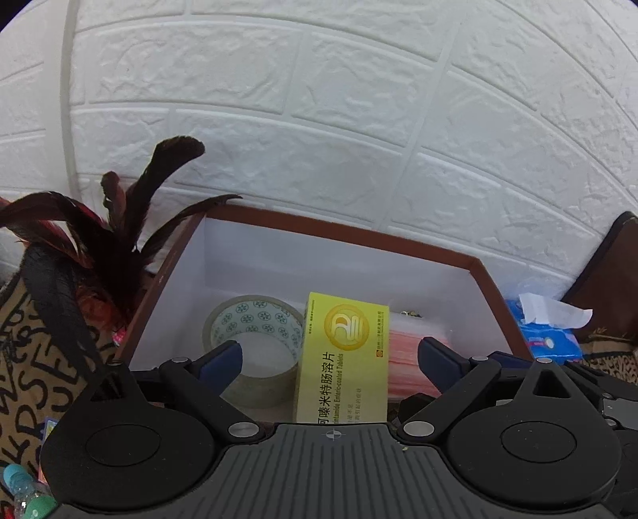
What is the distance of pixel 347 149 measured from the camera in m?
0.223

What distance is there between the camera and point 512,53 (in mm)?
157

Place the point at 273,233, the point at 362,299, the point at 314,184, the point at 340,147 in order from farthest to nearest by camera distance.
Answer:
the point at 362,299
the point at 273,233
the point at 314,184
the point at 340,147

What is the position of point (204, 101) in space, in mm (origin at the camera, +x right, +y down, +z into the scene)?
(-98, -131, 189)

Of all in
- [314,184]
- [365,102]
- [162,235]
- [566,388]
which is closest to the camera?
[566,388]

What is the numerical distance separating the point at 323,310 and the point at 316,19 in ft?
0.701

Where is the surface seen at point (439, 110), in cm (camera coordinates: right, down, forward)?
(8.5, -12.6, 19.9)

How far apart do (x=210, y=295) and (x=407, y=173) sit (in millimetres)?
230

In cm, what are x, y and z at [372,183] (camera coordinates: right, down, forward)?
(3.5, -7.4, 24.2)

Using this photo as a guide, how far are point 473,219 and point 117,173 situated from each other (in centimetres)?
34.9

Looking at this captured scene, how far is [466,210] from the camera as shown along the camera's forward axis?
10.22 inches

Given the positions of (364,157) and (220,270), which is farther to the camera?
(220,270)

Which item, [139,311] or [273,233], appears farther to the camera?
[273,233]

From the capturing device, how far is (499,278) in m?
0.319

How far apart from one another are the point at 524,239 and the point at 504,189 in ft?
0.252

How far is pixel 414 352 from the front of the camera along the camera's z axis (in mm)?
246

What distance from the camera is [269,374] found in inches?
9.97

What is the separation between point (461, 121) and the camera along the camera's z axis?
0.203m

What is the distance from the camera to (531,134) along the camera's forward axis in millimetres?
203

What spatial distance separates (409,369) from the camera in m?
0.235

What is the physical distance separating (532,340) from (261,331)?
11.80 inches

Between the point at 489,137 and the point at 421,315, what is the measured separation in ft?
0.705

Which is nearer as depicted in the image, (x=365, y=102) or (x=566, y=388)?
(x=566, y=388)
